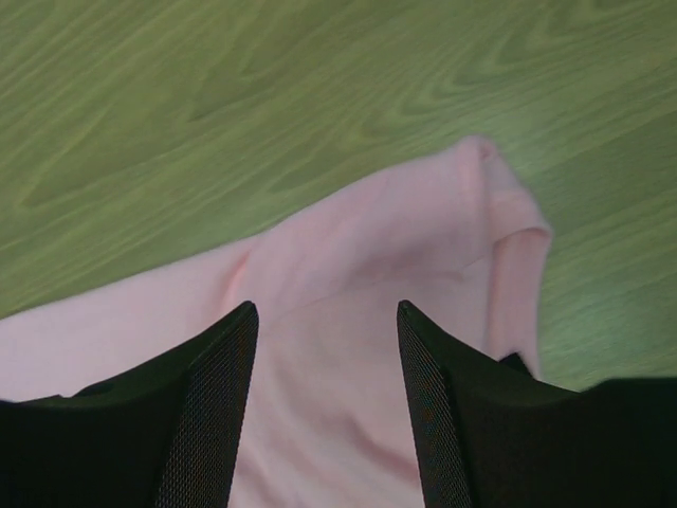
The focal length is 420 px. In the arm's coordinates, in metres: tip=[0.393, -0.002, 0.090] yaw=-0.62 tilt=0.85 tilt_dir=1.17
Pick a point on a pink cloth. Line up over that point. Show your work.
Pink cloth: at (440, 232)
Where the gripper would land: (363, 287)
Error right in the picture ≈ 0.040 m
Error up in the picture ≈ 0.028 m
Picture right, in the arm's axes = (cos(yaw), sin(yaw)) = (cos(-0.62), sin(-0.62)) = (0.814, -0.581)
Picture up, in the arm's axes = (-sin(yaw), cos(yaw)) = (0.581, 0.814)
Move = error right × picture right + error up × picture up = 0.040 × (0.814, -0.581) + 0.028 × (0.581, 0.814) = (0.049, 0.000) m
New position = tip + move = (0.393, -0.002) + (0.049, 0.000) = (0.442, -0.002) m
Distance to move = √(0.049² + 0.000²) = 0.049 m
Lined up before the move (within 0.02 m)? 0.049 ≥ 0.02, so no
